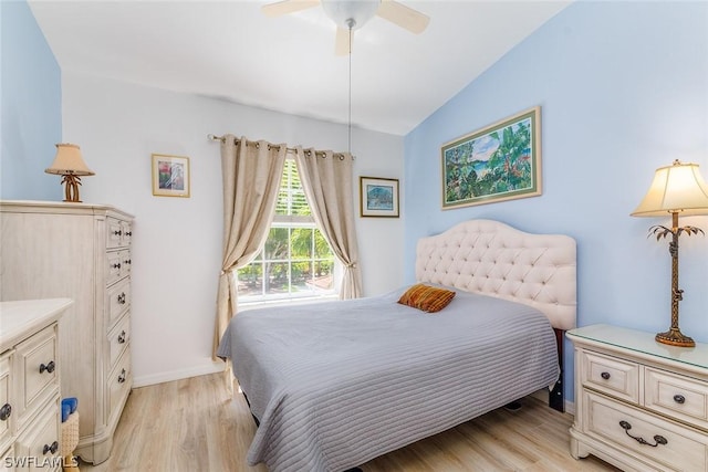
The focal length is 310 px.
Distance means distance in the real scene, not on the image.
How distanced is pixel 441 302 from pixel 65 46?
339 cm

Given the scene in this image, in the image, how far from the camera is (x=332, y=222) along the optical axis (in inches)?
140

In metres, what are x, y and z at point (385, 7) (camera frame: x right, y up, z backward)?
(0.17, 1.23, -1.68)

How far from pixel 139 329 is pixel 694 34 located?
433cm

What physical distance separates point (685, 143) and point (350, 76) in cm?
235

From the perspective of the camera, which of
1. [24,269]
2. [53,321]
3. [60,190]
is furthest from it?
[60,190]

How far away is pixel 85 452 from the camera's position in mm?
1706

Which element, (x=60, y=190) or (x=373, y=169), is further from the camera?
(x=373, y=169)

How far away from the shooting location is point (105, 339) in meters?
1.75

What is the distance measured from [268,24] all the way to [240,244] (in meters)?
1.87

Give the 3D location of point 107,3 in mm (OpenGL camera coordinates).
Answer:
(-1557, 1470, -1988)

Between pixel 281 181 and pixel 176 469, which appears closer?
pixel 176 469

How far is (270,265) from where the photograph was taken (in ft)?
11.3

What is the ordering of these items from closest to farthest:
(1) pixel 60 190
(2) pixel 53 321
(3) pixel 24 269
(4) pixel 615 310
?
(2) pixel 53 321, (3) pixel 24 269, (4) pixel 615 310, (1) pixel 60 190

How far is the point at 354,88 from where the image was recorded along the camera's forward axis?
3.02 m

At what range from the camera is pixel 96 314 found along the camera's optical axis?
66.9 inches

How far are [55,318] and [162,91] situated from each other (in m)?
2.47

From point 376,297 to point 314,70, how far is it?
2.11m

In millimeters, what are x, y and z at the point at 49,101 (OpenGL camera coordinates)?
(-2214, 980, -2283)

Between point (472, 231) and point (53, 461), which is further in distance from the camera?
point (472, 231)

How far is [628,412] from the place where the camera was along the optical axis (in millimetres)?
1589

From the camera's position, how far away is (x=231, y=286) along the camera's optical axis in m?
3.06

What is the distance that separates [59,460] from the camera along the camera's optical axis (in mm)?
1190
